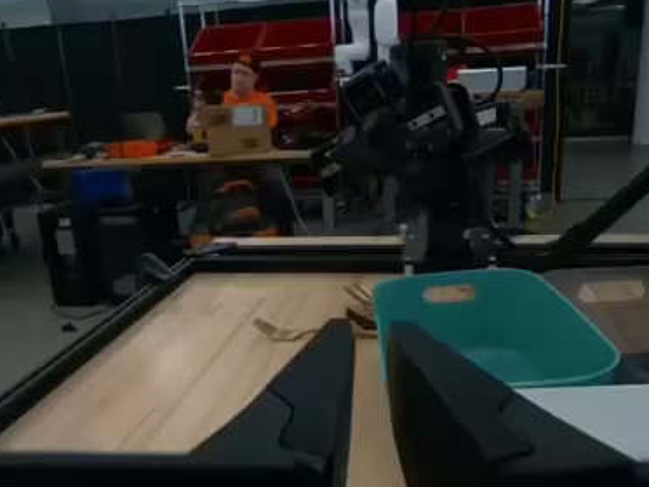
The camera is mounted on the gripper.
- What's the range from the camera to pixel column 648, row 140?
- 447 centimeters
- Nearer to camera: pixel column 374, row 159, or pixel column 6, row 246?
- pixel column 374, row 159
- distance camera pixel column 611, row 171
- 431 centimeters
